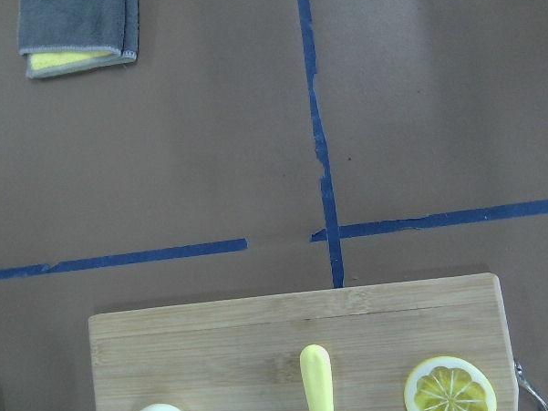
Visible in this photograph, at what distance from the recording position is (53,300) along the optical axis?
0.395 meters

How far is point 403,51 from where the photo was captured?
0.334 m

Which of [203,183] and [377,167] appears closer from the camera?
[377,167]

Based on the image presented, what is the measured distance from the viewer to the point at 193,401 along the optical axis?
340 millimetres

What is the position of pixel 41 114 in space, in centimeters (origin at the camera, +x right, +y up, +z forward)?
(-22.6, 8.9, 40.9)

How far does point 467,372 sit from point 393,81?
221mm

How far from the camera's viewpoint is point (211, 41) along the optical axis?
0.373 m

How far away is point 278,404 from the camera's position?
1.063 feet

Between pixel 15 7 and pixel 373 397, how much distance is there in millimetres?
492

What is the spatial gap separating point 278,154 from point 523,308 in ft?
0.714

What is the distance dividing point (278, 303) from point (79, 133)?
0.808ft

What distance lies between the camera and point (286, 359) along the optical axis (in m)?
0.325

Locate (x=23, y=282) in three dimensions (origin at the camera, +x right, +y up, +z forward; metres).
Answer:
(-0.241, -0.074, 0.404)

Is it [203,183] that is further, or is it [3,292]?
[3,292]

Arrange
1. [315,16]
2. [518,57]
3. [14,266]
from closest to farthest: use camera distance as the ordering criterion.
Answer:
1. [518,57]
2. [315,16]
3. [14,266]

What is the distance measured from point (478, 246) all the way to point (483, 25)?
6.64 inches

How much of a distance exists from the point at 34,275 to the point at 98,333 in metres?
0.096

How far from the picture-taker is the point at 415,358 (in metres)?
0.304

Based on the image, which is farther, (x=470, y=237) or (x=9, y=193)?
(x=9, y=193)

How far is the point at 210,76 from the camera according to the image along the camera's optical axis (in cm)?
37.1

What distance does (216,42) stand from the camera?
1.218 feet

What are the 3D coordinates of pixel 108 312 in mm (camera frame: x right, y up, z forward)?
(-149, -96, 381)

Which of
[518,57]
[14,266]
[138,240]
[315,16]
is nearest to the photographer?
[518,57]
